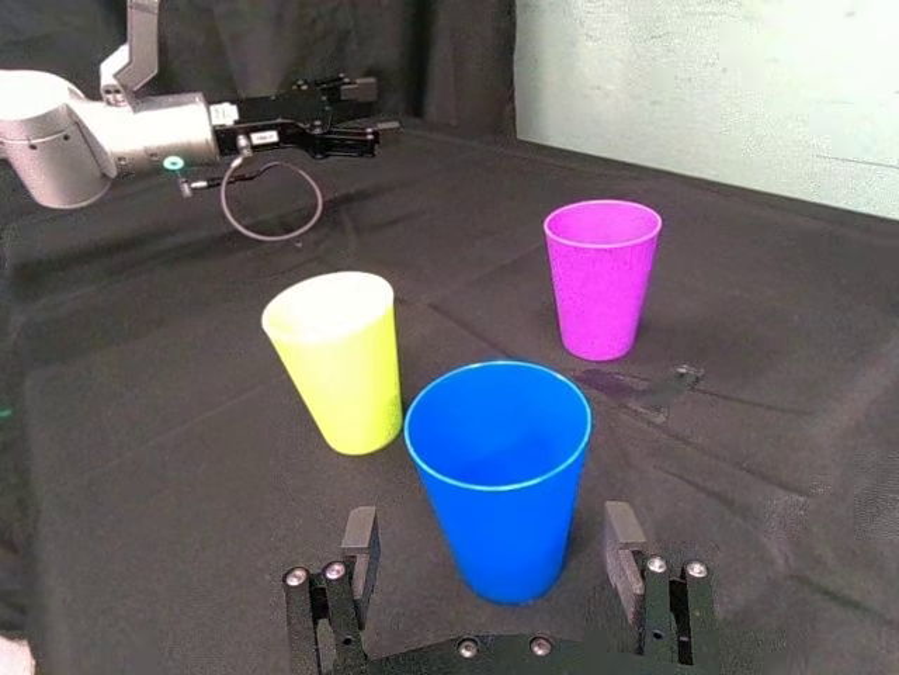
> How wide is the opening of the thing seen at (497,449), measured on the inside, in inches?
2
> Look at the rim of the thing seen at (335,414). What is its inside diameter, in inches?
2
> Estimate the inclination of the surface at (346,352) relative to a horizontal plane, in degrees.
83
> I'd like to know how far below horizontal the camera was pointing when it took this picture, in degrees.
35
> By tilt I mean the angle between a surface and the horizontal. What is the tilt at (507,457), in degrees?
83
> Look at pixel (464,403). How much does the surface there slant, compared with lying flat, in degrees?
82
